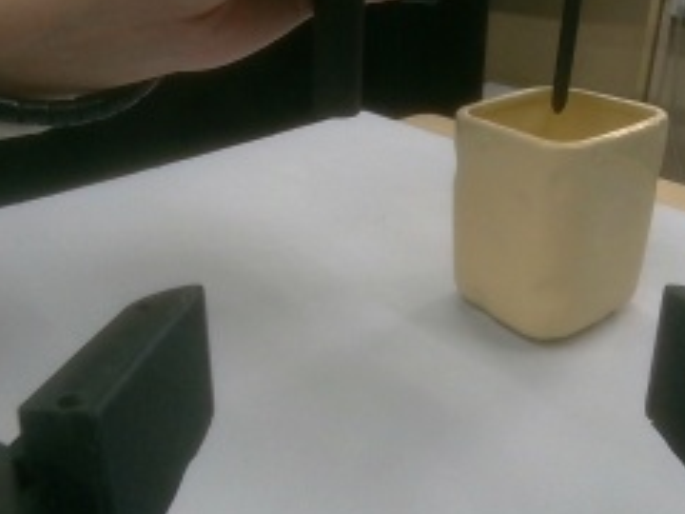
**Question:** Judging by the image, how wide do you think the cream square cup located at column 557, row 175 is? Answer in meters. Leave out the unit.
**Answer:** 0.099

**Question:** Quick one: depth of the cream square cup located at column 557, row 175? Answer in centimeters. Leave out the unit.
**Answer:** 27.3

